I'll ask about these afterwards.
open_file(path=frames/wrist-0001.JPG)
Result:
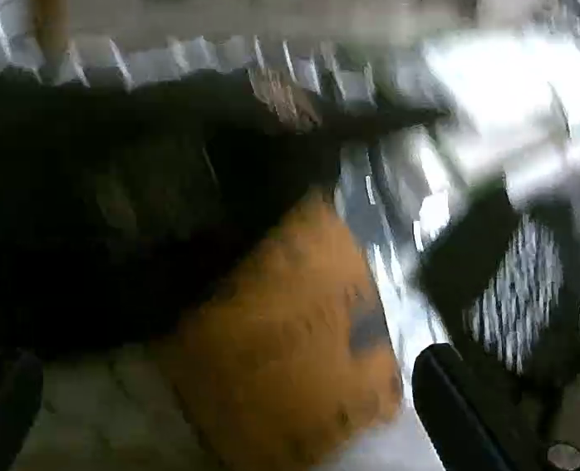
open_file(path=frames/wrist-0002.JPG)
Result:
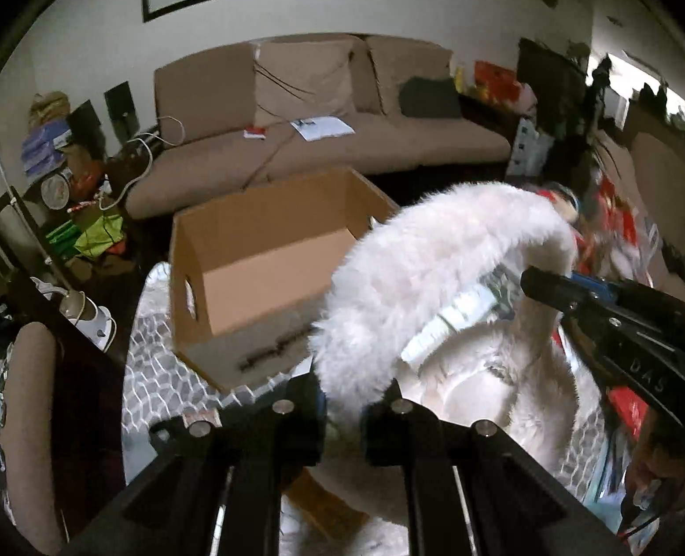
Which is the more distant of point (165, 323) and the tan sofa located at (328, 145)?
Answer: the tan sofa located at (328, 145)
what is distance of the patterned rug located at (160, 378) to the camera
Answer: 36.8 cm
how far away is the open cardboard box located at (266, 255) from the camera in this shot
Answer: 54.1 cm
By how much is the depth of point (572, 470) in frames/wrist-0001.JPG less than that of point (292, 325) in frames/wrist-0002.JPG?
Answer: 28.1 cm
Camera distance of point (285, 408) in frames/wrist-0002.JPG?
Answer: 7.6 cm
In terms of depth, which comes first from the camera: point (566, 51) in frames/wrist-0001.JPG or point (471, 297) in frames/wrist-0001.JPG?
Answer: point (471, 297) in frames/wrist-0001.JPG
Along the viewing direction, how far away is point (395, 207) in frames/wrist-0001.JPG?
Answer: 33.3 cm
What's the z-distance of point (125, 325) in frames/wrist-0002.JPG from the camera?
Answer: 87.2 cm
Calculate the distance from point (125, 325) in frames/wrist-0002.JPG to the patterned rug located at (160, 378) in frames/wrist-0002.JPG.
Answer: 79.2 cm
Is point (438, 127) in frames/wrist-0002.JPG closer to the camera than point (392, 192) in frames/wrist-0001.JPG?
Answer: no
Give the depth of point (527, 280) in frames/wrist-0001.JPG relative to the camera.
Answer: 33.5 cm
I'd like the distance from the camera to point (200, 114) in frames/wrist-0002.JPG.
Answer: 110.6 cm
